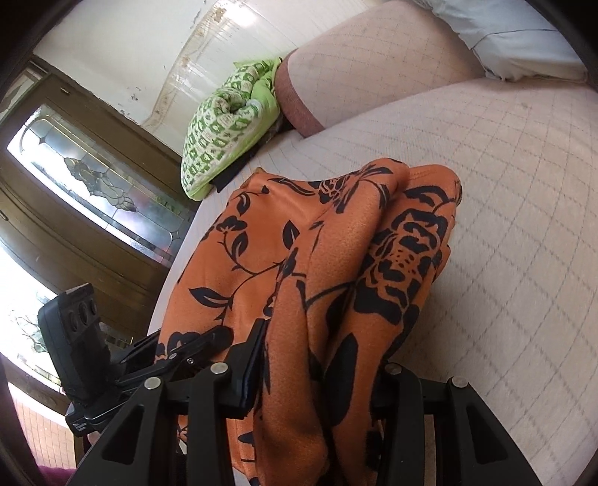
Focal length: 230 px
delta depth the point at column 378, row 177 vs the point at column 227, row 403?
About 2.6 centimeters further away.

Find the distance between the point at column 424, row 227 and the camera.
8.4 centimeters or so.

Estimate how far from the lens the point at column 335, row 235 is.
The camera is 7.8 centimeters from the point at column 335, row 235.

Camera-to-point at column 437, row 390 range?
6.7 centimeters or so.

